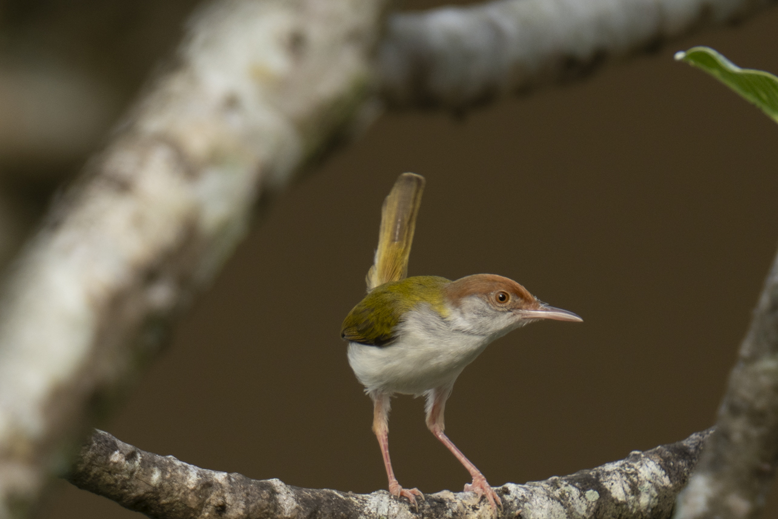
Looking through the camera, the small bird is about 0.33 m away.
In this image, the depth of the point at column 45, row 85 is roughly 0.15 m.
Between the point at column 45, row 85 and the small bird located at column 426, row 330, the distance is 0.18 m.
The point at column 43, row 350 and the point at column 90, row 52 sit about 0.04 m from each other.
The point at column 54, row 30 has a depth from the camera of 0.15 m.
